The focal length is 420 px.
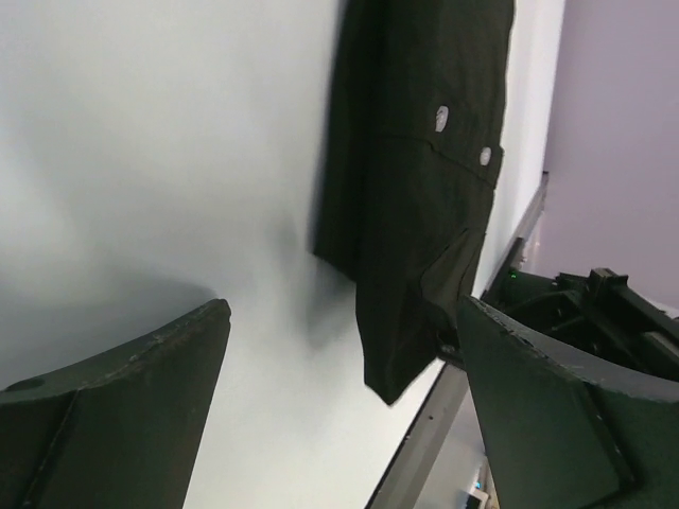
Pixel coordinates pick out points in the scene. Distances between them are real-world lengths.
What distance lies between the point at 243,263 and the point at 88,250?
2.15 inches

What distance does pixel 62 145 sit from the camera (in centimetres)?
9.4

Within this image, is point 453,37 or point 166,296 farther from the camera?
point 453,37

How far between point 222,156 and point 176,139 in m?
0.017

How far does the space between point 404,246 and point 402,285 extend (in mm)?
18

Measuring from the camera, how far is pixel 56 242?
9.8 cm

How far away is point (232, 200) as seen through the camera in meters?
0.140

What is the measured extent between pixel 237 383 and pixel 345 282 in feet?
0.256

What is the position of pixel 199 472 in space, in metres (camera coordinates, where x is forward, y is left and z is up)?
(0.155, 0.054, -0.083)

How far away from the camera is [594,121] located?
2.290ft

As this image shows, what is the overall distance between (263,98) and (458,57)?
0.333 feet

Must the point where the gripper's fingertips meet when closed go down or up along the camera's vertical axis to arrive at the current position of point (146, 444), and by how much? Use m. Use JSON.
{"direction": "down", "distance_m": 0.025}

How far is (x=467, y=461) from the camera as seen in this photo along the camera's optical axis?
2.174 ft

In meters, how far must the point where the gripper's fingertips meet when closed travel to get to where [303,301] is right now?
0.042

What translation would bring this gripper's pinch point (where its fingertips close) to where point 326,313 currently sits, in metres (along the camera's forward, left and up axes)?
(0.058, 0.007, -0.013)

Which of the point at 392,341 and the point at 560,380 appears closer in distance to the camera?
the point at 560,380

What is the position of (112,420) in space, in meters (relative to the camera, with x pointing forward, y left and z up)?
(0.078, 0.044, -0.032)

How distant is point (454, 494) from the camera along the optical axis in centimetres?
62.2

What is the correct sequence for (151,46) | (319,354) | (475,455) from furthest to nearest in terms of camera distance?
(475,455), (319,354), (151,46)

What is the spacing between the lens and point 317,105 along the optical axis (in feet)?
0.547

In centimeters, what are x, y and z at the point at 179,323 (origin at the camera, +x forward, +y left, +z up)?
(11.4, 4.5, -2.0)

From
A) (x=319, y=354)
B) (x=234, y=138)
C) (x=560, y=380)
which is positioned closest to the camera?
(x=560, y=380)

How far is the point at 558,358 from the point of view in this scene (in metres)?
0.088

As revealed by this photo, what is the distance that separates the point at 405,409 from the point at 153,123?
31.4 centimetres

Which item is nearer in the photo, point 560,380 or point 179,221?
point 560,380

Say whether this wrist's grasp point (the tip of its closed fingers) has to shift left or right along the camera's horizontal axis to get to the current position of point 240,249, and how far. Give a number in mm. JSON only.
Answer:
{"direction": "left", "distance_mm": 35}

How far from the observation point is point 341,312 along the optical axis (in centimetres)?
22.0
